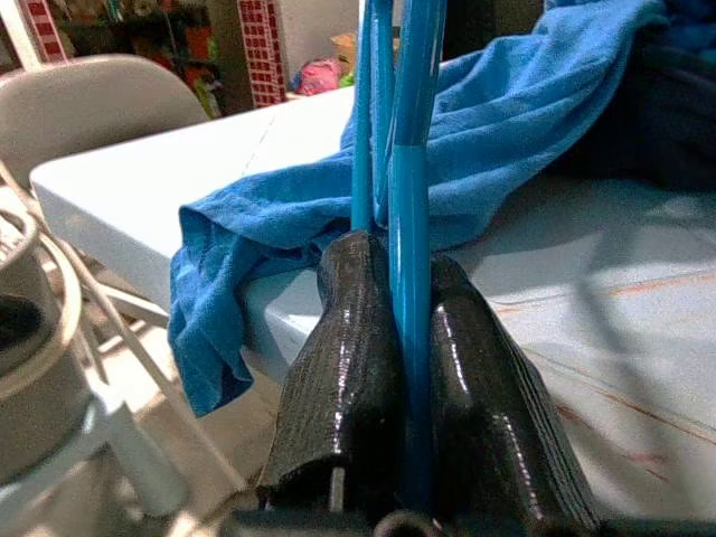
[request] Could you check if point x=632, y=208 is closer to the camera than 50 centimeters?
[reply] Yes
[request] Is it the case that point x=676, y=412 is closer to the camera than point x=192, y=352?
[reply] Yes
[request] Assess if point x=647, y=445 is at a larger distance from the camera than point x=290, y=253.
[reply] No
[request] what is distance between point x=676, y=412 and point x=212, y=310
[reply] 16.6 centimeters
